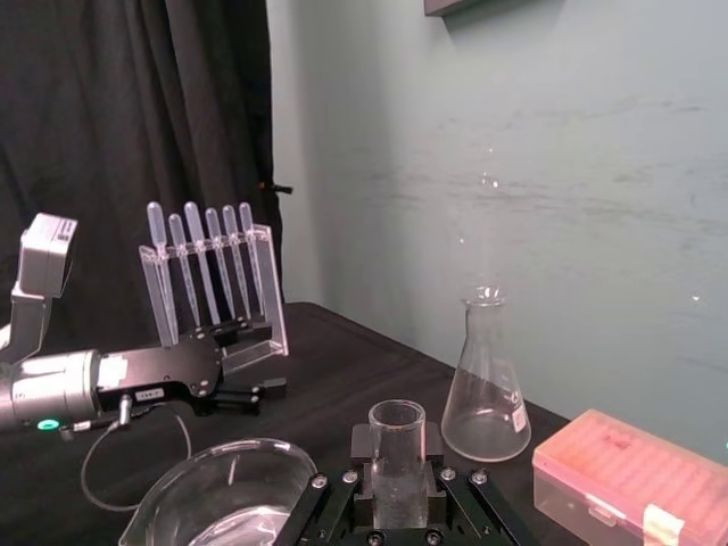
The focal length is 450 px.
Depth reading at the spot at <35, 55>? Use inches. Just the number.
Answer: 39.0
distance from camera to the test tube at <395, 416>? Use inches. Just the number.
Answer: 6.1
Give me the range from the camera to the spot at <18, 390>. Use inches. Just the number.
Answer: 13.3
Checking: how far is the spot at <364, 81> from my camera right now? Use inches. Just the number.
Answer: 40.4
In this photo, does the spot at <77, 262> lie less than 60 inches from the point the shot was taken from?
Answer: Yes.
I'd like the distance from the camera to the spot at <514, 113>. Use inches. Just the number.
Answer: 28.9
Which is the more faraway one, the spot at <457, 32> or the spot at <646, 372>?
Answer: spot at <457, 32>
how far apart the test tube at <395, 416> and the spot at <18, 390>
Use inches. Just the number.
Answer: 13.1
